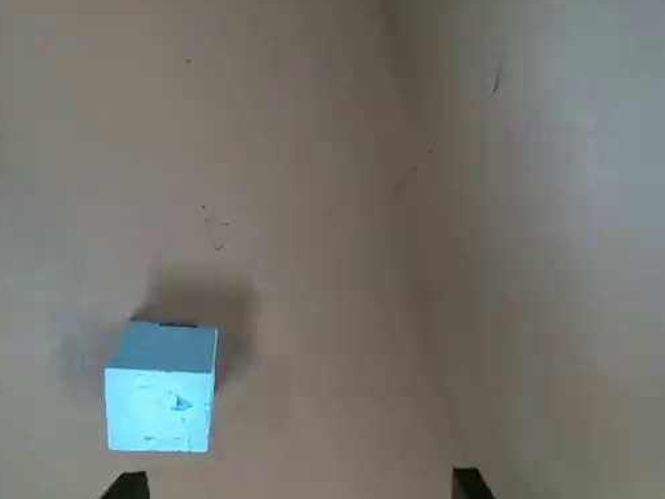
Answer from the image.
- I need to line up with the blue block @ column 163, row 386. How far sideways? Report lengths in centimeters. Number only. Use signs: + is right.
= -9.4
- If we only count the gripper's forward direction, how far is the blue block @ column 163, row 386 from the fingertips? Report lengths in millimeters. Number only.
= 152
